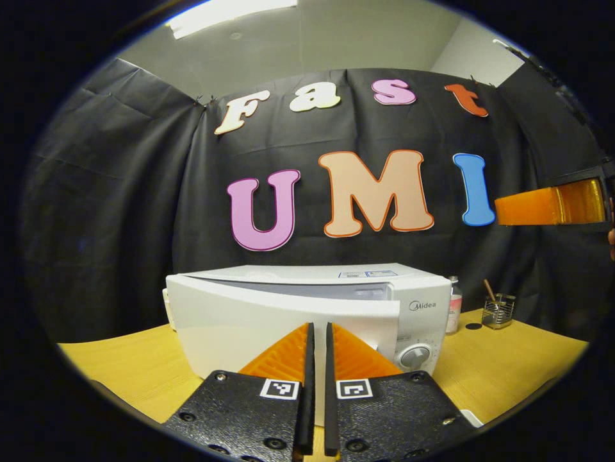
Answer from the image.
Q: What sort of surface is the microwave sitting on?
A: It is sitting on a yellowish, wood-coloured tabletop.
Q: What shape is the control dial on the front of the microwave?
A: The dial is round.
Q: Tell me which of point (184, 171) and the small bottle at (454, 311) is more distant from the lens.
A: point (184, 171)
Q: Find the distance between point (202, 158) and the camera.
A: 82.6 cm
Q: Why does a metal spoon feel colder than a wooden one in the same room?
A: Metal conducts heat away from your hand faster than wood does.
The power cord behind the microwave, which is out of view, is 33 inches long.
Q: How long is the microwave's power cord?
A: The power cord is 33 inches long.
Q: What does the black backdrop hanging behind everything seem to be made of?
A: Fabric, like a curtain
